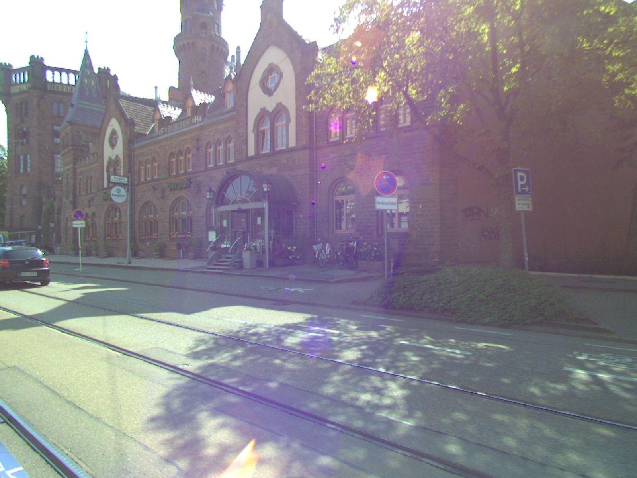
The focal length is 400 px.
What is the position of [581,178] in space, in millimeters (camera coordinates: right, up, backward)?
(11748, 2647, -18472)

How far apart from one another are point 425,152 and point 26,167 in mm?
52217

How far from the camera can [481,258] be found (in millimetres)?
15714

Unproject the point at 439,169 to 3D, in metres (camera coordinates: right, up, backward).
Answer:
(4.45, 2.50, -14.93)

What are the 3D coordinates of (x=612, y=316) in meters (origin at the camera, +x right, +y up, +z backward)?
(5.62, -1.44, -7.94)

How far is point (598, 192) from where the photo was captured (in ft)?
62.4

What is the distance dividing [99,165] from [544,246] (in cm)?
3127

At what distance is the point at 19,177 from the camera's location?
47.5 m

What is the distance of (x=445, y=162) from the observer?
15.0 metres

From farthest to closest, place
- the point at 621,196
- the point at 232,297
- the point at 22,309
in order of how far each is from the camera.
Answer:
the point at 621,196, the point at 232,297, the point at 22,309

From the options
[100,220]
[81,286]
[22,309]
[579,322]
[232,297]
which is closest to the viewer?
[579,322]

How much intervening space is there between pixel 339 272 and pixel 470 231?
528 cm

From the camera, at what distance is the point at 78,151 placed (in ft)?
115

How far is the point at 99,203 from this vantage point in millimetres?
31258

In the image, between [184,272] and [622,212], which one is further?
[622,212]

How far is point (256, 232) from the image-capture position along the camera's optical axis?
20.6 metres

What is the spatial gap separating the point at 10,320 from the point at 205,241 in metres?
16.0

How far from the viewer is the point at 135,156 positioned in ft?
93.2

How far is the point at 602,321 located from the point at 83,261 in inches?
1223

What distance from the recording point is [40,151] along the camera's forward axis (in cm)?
4671

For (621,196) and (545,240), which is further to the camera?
(621,196)

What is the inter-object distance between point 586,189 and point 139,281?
20102 millimetres

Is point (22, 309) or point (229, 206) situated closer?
point (22, 309)
